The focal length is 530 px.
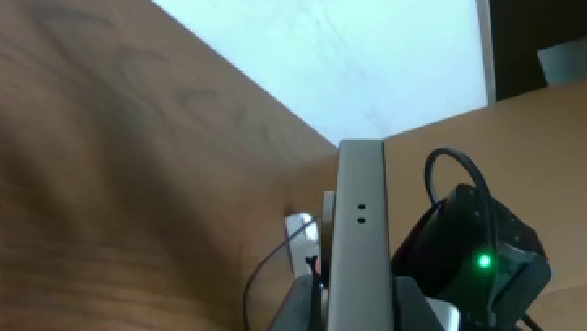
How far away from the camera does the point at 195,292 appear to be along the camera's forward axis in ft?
1.76

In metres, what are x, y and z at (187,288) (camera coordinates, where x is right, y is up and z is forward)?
(-0.097, -0.114, 0.527)

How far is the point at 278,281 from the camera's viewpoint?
0.72m

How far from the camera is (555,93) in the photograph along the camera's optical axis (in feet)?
3.50

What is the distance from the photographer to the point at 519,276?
0.906 feet

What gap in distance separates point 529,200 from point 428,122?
279 millimetres

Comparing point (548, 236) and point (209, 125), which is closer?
point (209, 125)

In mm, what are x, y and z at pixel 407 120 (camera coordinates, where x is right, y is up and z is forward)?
(253, 98, 1135)

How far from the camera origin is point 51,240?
1.277ft

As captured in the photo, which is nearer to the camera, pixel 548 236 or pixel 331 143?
pixel 548 236

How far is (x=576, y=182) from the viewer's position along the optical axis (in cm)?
100.8

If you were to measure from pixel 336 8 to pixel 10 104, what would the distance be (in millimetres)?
409

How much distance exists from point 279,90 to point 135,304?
1.652 ft

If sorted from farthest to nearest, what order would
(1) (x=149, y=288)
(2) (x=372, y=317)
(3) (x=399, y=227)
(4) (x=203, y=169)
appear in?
1. (3) (x=399, y=227)
2. (4) (x=203, y=169)
3. (1) (x=149, y=288)
4. (2) (x=372, y=317)

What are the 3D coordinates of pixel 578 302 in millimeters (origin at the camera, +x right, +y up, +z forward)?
(548, -266, 968)

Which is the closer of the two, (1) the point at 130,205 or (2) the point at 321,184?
(1) the point at 130,205

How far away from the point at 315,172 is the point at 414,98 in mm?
243

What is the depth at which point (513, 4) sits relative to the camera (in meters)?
0.98

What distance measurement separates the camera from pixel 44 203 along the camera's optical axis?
393 millimetres

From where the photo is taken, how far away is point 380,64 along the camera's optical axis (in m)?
0.84

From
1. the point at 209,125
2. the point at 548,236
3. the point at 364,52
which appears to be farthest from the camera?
the point at 548,236

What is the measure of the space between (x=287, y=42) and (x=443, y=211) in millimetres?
500

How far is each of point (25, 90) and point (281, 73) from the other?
468 millimetres
